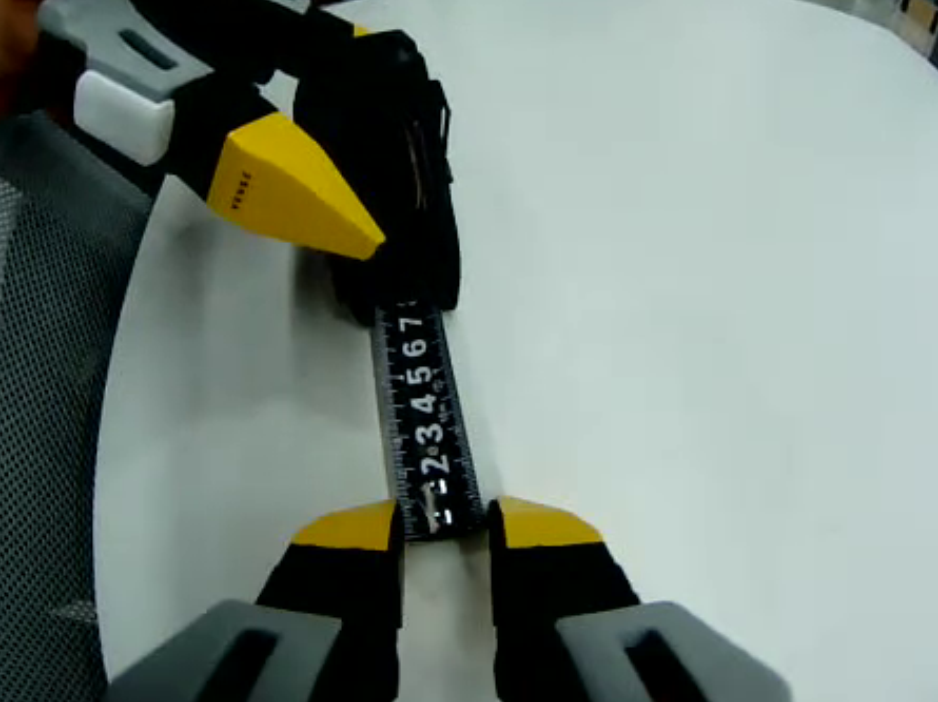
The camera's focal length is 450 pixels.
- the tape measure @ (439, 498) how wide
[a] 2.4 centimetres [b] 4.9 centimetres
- [a] 2.4 centimetres
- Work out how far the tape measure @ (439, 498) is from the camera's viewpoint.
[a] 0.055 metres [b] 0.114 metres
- [b] 0.114 metres
